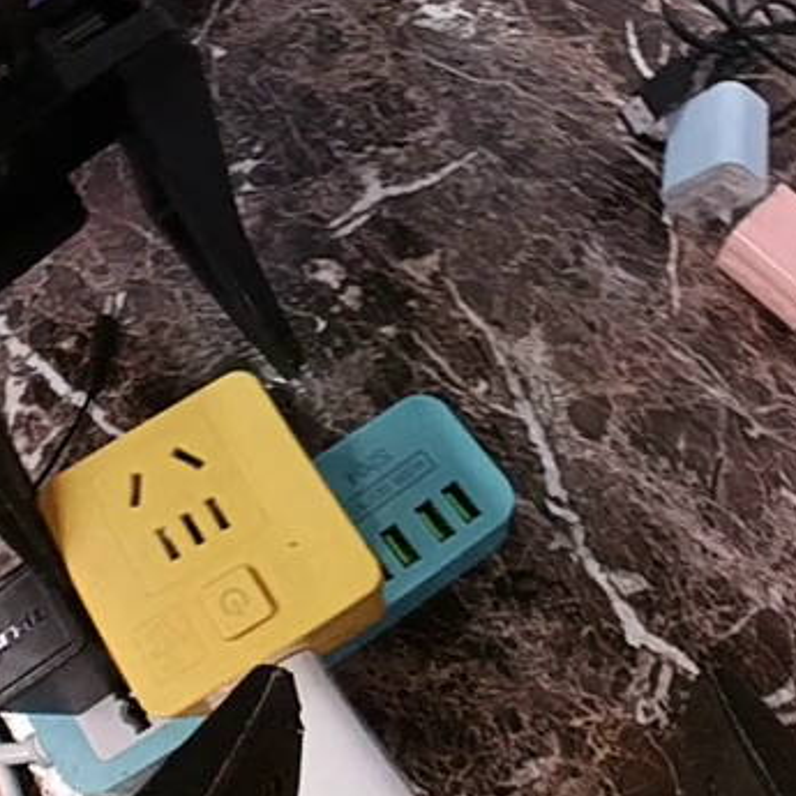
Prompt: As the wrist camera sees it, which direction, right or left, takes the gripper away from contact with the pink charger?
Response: left

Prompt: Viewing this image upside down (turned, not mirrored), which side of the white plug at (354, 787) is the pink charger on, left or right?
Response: left

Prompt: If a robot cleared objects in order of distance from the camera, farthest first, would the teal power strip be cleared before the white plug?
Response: yes

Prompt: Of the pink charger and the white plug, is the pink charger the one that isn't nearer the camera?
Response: yes

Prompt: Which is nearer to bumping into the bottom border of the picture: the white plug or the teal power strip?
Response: the white plug

